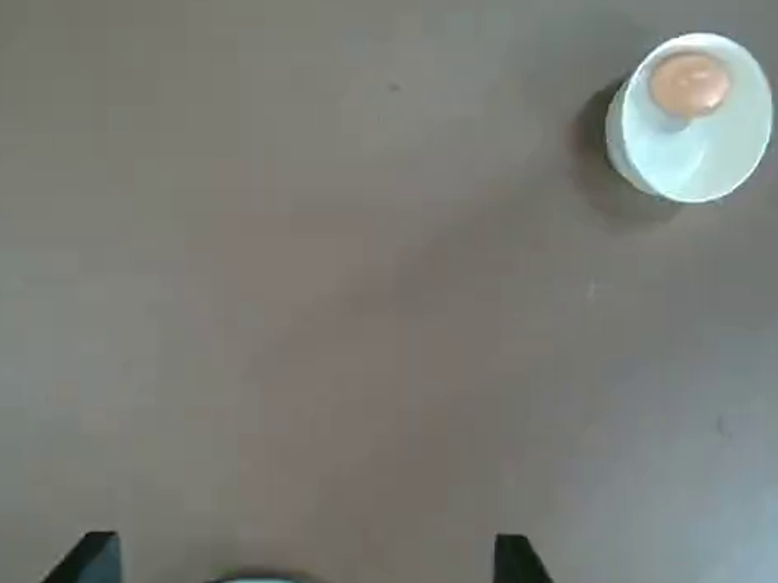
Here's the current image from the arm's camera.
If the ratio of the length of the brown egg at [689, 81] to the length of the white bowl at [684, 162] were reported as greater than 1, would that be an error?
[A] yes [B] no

[A] yes

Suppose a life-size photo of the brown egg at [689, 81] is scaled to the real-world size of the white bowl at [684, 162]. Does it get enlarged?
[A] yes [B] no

[A] yes

